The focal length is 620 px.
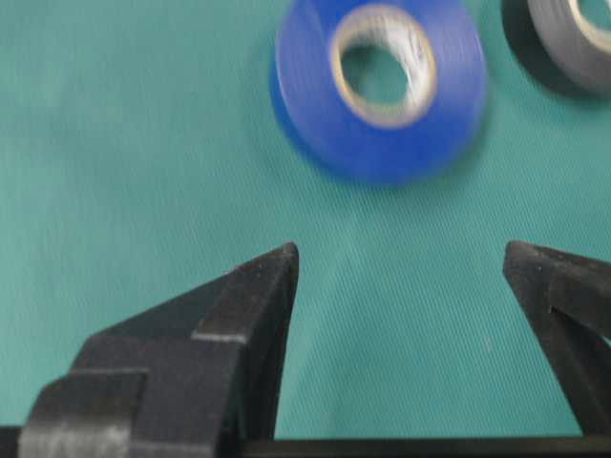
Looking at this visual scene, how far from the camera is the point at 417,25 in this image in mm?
215

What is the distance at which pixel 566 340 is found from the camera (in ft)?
0.445

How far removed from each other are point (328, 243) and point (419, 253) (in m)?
0.034

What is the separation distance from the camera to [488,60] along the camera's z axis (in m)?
0.242

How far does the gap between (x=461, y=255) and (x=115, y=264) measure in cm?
12.5

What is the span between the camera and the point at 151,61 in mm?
216

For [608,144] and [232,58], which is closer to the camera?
[232,58]

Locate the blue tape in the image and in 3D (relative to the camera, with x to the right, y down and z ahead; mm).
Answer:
(379,85), at (29, -57, 231)

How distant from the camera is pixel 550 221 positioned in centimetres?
24.0

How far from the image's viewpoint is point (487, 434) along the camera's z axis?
0.228 meters

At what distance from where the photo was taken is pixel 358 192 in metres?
0.226

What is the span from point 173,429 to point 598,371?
0.098 meters

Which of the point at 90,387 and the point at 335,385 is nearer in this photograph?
the point at 90,387

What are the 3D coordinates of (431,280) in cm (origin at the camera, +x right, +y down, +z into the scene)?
(4.8, 1.5, 22.9)

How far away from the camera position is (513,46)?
0.242m

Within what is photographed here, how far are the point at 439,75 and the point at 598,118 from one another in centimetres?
7.9

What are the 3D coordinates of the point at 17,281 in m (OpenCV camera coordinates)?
(-0.092, 0.014, 0.201)
